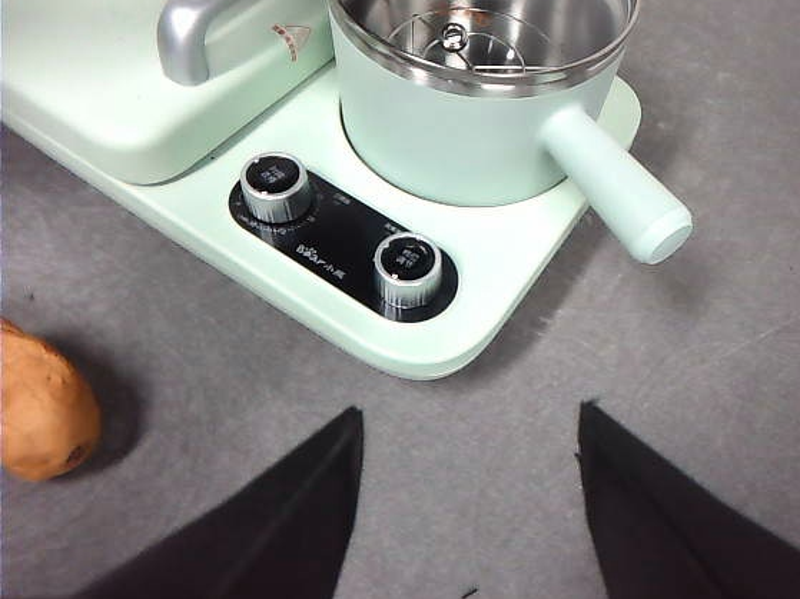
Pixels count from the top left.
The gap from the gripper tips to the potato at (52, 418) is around 9.9 in.
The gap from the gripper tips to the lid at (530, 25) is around 11.9 in.
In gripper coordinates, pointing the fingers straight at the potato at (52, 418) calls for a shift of 7.3 in to the left and 3.6 in down.
